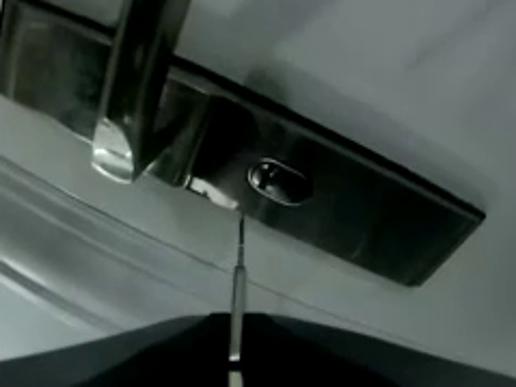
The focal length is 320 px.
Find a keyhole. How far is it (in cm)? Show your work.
Pixel: (279, 180)
Opposite edges: (251, 169), (309, 198)
Apparent size = sqrt((309 - 251)^2 + (198 - 169)^2) = 65 px
Actual size: about 3.7 cm
Depth = focal length * actual size / apparent size = 320 * 3.7 / 65 = 18.2 cm
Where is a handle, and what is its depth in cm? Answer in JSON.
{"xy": [163, 5], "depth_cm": 10.0}
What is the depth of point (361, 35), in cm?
15.0
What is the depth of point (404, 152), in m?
0.171
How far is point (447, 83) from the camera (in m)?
0.151
